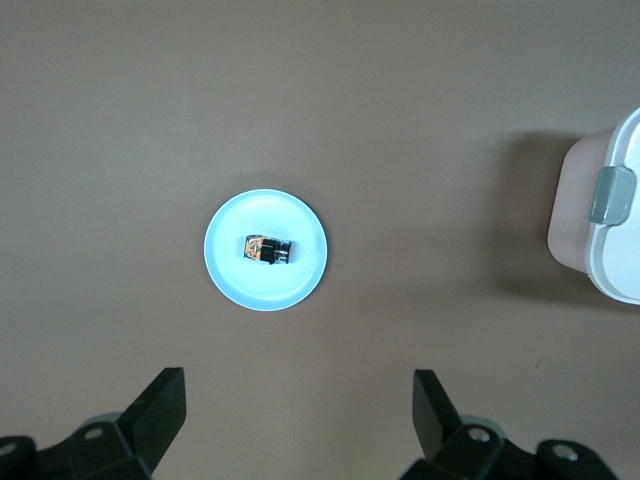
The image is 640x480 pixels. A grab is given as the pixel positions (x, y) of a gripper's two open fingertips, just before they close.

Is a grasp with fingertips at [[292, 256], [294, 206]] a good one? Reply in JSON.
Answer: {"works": false, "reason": "finger_hits_object"}

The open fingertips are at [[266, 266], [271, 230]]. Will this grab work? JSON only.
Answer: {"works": true}

